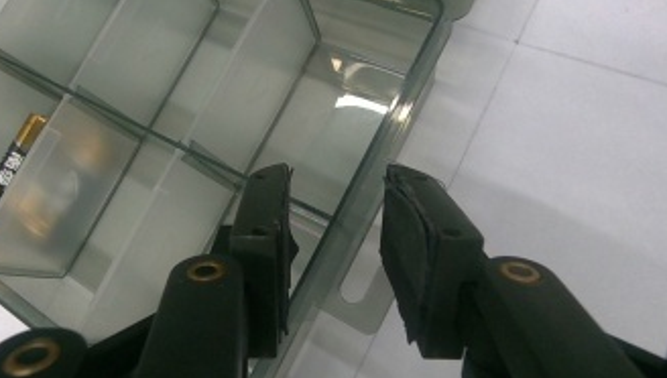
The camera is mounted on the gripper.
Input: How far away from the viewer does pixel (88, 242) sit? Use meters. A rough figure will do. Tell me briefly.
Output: The distance from the camera to pixel (88, 242) is 0.17 m.
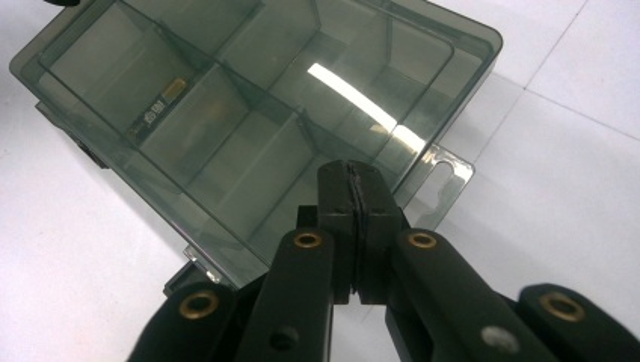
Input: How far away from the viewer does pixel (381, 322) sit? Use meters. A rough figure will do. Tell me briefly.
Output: The distance from the camera to pixel (381, 322) is 0.14 m.
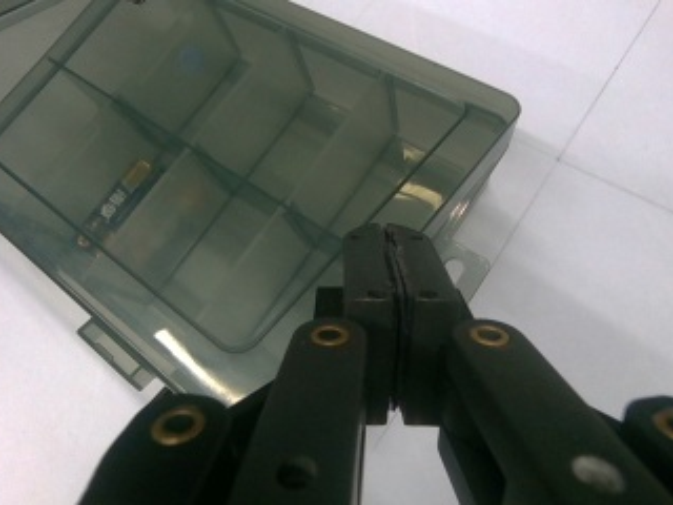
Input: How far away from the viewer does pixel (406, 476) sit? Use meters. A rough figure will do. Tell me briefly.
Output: The distance from the camera to pixel (406, 476) is 0.16 m.
